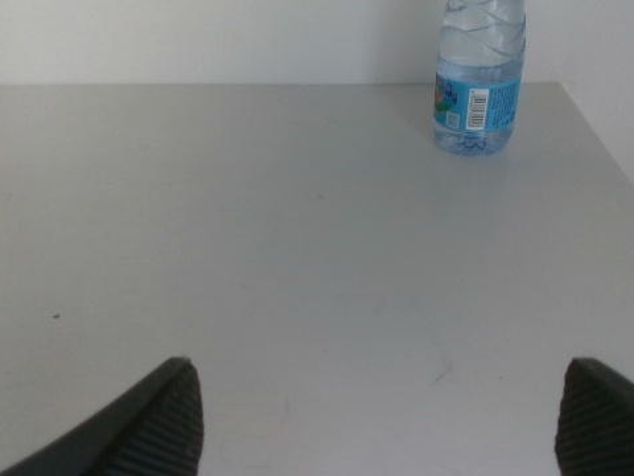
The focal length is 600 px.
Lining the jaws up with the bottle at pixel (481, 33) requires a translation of 84mm to the right and 59mm up.
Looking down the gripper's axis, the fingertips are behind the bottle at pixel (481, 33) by 349mm.
